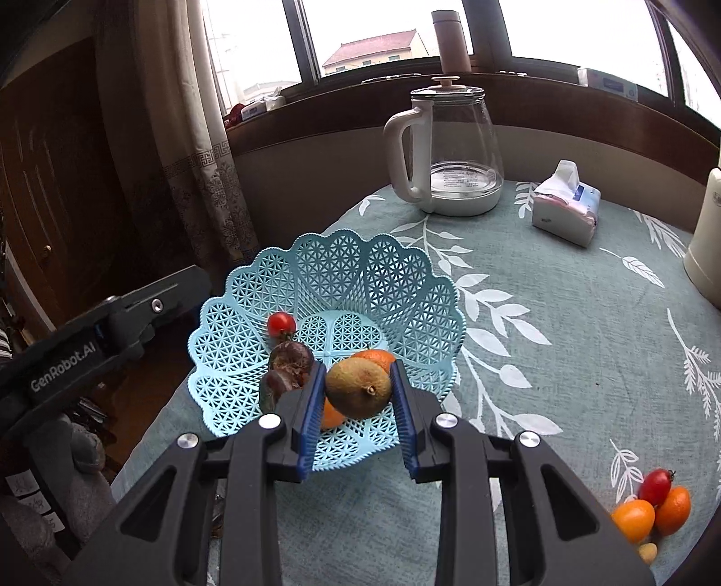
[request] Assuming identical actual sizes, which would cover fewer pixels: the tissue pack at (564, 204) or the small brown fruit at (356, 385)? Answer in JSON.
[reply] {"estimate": "the tissue pack"}
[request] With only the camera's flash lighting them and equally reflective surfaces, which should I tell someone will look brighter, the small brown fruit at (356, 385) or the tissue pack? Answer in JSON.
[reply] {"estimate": "the small brown fruit"}
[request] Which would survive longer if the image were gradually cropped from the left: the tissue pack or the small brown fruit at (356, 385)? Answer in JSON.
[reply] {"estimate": "the tissue pack"}
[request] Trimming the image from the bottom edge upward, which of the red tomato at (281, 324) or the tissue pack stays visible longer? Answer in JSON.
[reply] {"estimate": "the tissue pack"}
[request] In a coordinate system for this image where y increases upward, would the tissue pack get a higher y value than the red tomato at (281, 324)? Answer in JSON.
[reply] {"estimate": "yes"}
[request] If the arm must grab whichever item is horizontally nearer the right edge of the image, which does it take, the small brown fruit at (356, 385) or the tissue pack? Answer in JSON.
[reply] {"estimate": "the tissue pack"}
